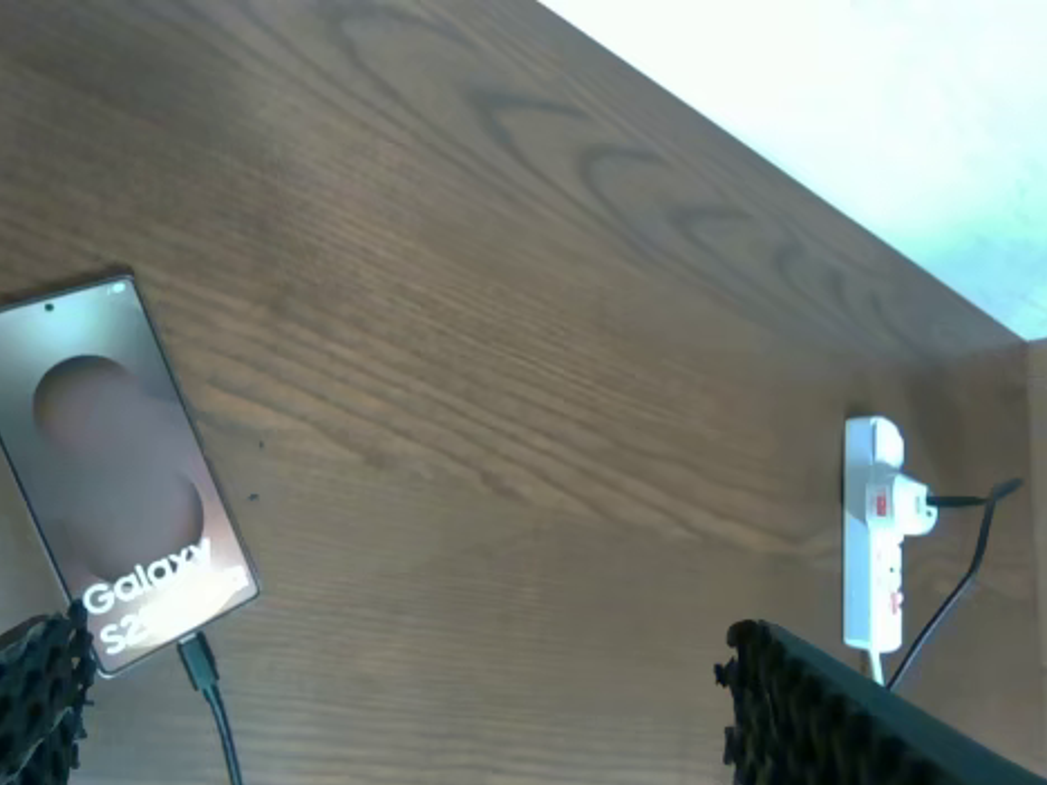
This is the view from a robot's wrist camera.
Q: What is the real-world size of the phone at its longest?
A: Around 0.161 m.
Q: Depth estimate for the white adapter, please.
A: Around 0.613 m.
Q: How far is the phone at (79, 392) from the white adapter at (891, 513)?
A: Around 0.630 m.
